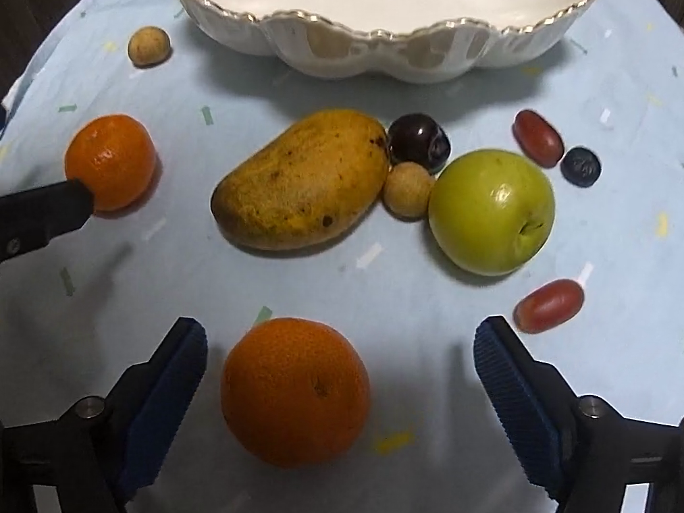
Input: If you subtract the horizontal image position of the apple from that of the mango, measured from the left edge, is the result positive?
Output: no
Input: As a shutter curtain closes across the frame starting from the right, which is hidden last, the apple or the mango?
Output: the mango
